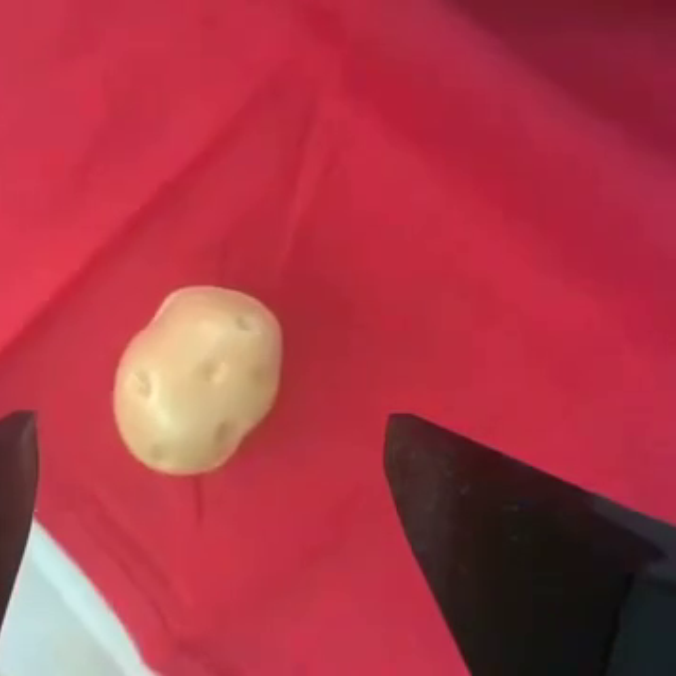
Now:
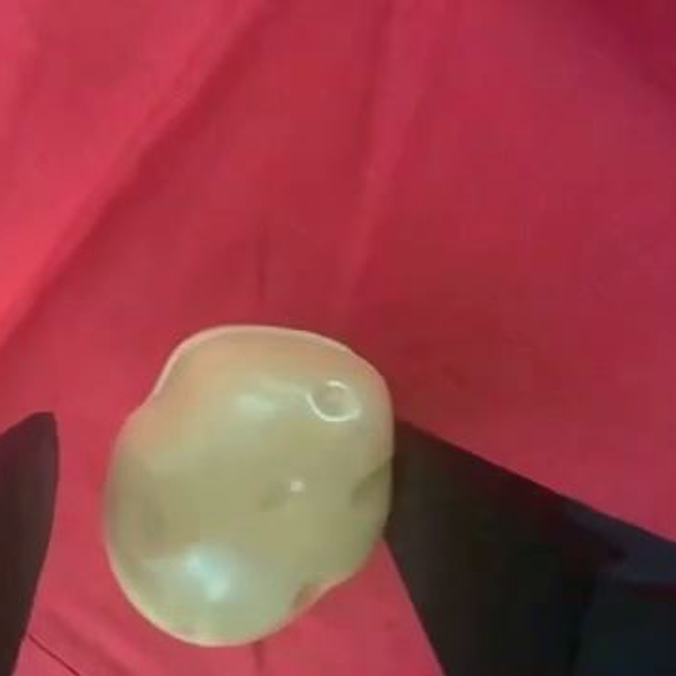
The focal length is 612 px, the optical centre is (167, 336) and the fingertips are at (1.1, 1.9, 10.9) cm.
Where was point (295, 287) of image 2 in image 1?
[242, 270]
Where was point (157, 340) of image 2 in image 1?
[157, 292]
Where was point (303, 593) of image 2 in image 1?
[222, 431]
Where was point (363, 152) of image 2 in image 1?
[289, 200]
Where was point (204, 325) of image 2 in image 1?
[184, 285]
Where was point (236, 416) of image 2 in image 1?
[192, 329]
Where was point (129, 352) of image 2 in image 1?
[139, 298]
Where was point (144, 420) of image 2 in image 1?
[143, 335]
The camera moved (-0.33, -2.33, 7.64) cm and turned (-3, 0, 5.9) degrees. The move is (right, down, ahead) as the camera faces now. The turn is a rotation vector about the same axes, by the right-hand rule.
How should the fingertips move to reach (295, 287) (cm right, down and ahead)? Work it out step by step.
Match in image 1: (242, 270)
Lens distortion: small
Corrected for the turn = (242, 270) rotated by (3, 0, -5.9) degrees = (234, 230)
Parallax in x = 234 − 295 = -61 px
Pixels from centre = 234 − 167 = 67 px
Depth = (focal length × move right − pixels from centre × move ahead) ÷ parallax = (612 × (-0.33) − 67 × 7.64) ÷ (-61) = (-201.96 − 511.88) ÷ (-61) = -713.84 ÷ (-61) = 11.7 cm
Right of the camera = (x − centre x) × depth ÷ focal length = (295 − 167) × 11.7 ÷ 612 = 2.4 cm
Down from the camera = (y − centre y) × depth ÷ focal length = (287 − 336) × 11.7 ÷ 612 = -0.9 cm
Offset = (right, down, depth) − fingertips = (2.4, -0.9, 11.7) − (1.1, 1.9, 10.9) = (1.3, -2.8, 0.8) cm
Between the fingers? no
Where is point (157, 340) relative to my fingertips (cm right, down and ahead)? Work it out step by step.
Match in image 1: (157, 292)
Lens distortion: small
Corrected for the turn = (157, 292) rotated by (3, 0, -5.9) degrees = (151, 261)
Parallax in y = 261 − 340 = -79 px
Pixels from centre = 261 − 336 = -75 px
Depth = (focal length × move down − pixels from centre × move ahead) ÷ parallax = (612 × (-2.33) − (-75) × 7.64) ÷ (-79) = (-1425.96 − (-573)) ÷ (-79) = -852.96 ÷ (-79) = 10.8 cm
Right of the camera = (x − centre x) × depth ÷ focal length = (157 − 167) × 10.8 ÷ 612 = -0.2 cm
Down from the camera = (y − centre y) × depth ÷ focal length = (340 − 336) × 10.8 ÷ 612 = 0.1 cm
Offset = (right, down, depth) − fingertips = (-0.2, 0.1, 10.8) − (1.1, 1.9, 10.9) = (-1.3, -1.8, -0.1) cm
Between the fingers? maybe
